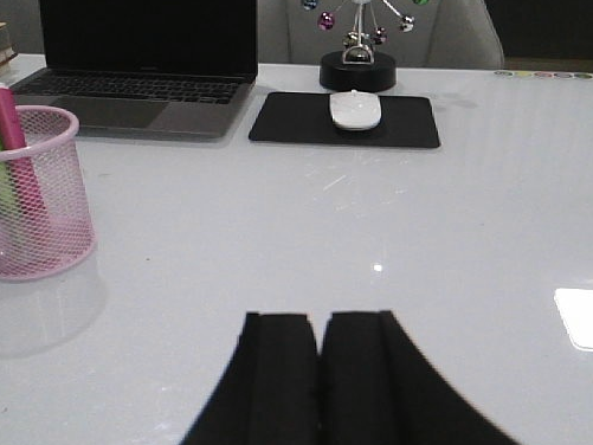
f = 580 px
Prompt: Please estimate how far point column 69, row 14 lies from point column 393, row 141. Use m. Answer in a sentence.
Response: The segment joining point column 69, row 14 and point column 393, row 141 has a length of 0.491 meters.

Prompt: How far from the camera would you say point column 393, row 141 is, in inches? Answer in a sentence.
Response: In camera coordinates, point column 393, row 141 has a depth of 24.7 inches.

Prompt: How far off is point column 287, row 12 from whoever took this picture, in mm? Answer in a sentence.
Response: The camera sees point column 287, row 12 at a depth of 1010 millimeters.

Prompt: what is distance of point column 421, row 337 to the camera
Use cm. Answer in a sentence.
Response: The camera is separated from point column 421, row 337 by 36.6 centimeters.

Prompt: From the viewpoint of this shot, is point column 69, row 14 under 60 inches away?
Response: Yes

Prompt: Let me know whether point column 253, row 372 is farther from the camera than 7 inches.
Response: No

